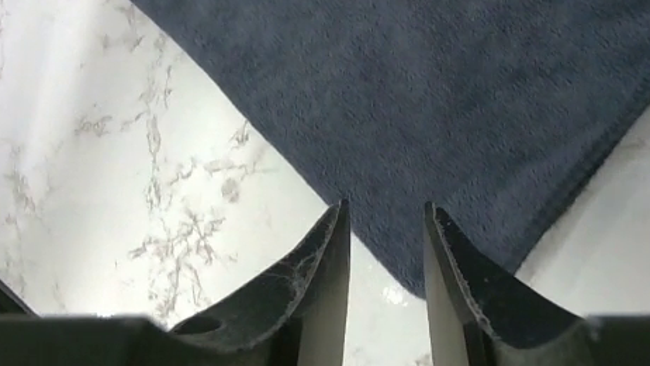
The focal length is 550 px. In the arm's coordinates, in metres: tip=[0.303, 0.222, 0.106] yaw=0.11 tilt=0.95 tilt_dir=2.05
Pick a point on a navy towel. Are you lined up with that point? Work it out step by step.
Navy towel: at (443, 13)
Going straight down, the gripper lands at: (477, 192)
Error right in the image ≈ -0.014 m
Error up in the image ≈ 0.073 m
Image right, in the arm's axes = (cos(yaw), sin(yaw)) = (cos(0.11), sin(0.11)) = (0.994, 0.110)
Image up, in the arm's axes = (-sin(yaw), cos(yaw)) = (-0.110, 0.994)
Move = error right * image right + error up * image up = -0.014 * (0.994, 0.110) + 0.073 * (-0.110, 0.994) = (-0.022, 0.071) m
Goal = tip + move = (0.303, 0.222) + (-0.022, 0.071) = (0.281, 0.293) m
Distance to move = sqrt((-0.022)^2 + 0.071^2) = 0.074 m
Lined up (within 0.02 m)? 0.074 >= 0.02, so no
